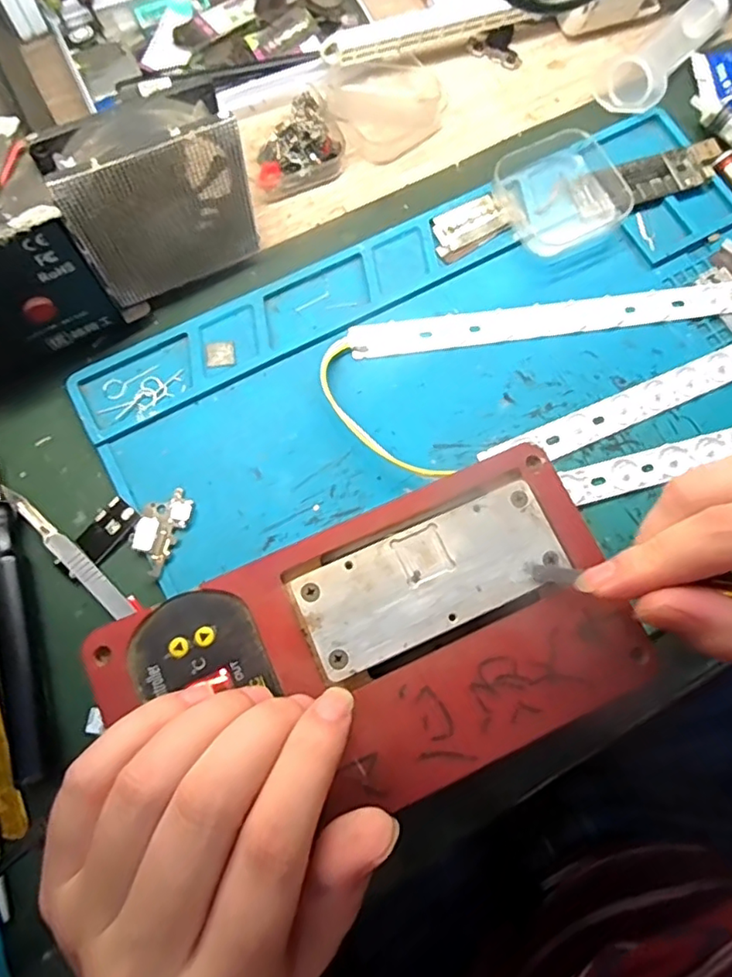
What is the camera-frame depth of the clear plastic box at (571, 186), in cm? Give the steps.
Edge pixels: (510, 223), (617, 168)
Real size across the view ≈ 6.7 cm
Apparent size = √((617 − 510)² + (223 − 168)²) = 120 px
Focal length ≈ 580 px
Depth = focal length × real size / apparent size = 580 × 6.7 / 120 = 32.4 cm
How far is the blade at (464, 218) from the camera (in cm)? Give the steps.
Edge pixels: (436, 240), (501, 210)
Real size across the view ≈ 4.0 cm
Apparent size = √((501 − 436)² + (240 − 210)²) = 72 px
Depth = focal length × real size / apparent size = 580 × 4.0 / 72 = 32.2 cm
